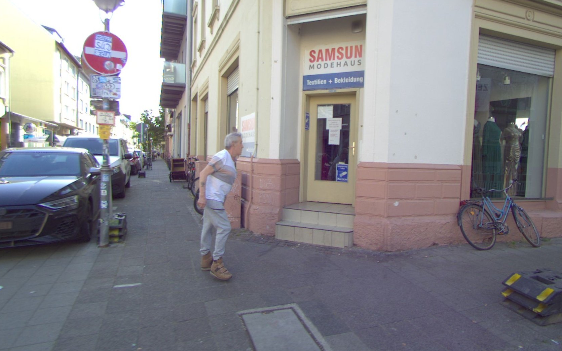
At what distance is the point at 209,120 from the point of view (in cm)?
1056

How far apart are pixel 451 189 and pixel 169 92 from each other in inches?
704

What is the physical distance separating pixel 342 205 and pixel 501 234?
2.70 m

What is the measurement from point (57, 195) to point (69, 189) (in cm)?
18

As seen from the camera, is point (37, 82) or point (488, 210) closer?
point (488, 210)

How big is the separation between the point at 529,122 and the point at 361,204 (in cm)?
452

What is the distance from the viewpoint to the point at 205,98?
1112cm

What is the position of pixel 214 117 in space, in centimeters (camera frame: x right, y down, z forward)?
(-192, -162, 956)

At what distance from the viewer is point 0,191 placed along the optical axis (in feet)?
13.5

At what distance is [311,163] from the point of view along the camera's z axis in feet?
21.3

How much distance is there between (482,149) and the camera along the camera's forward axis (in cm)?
659

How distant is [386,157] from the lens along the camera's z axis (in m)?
4.91

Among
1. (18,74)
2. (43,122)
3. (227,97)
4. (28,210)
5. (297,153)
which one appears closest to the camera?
(28,210)

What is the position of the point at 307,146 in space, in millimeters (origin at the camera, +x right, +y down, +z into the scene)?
(530, -558, 6487)

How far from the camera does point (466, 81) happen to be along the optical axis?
5430mm

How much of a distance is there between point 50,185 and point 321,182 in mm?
4359

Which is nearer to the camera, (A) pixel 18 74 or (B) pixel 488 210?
(B) pixel 488 210

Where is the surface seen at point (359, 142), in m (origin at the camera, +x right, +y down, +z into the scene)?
(1.18, -0.48, 4.98)

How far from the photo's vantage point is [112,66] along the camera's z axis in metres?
4.84

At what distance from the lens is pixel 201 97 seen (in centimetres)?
1344

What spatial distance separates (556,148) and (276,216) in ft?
18.2

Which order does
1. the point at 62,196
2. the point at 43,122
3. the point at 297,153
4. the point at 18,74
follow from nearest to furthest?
1. the point at 62,196
2. the point at 297,153
3. the point at 43,122
4. the point at 18,74
